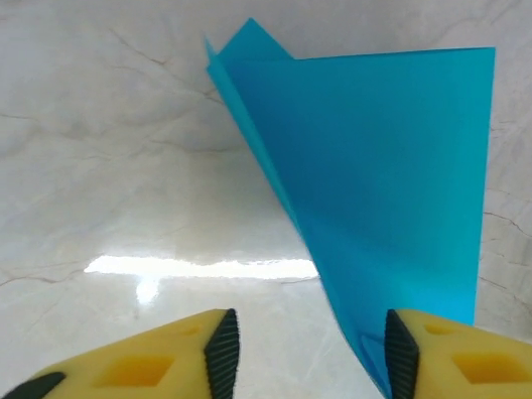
how far is the teal-blue paper plane away from the gripper tips
Measure in millimeters. Leave out the unit.

59

